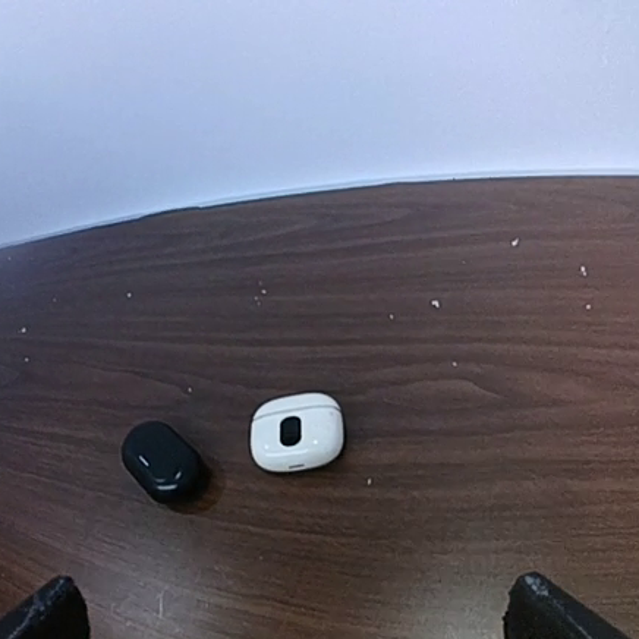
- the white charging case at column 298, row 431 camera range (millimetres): 271
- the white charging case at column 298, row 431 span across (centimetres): 5.2
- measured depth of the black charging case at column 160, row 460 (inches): 11.2
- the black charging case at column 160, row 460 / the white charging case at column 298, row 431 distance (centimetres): 8.6
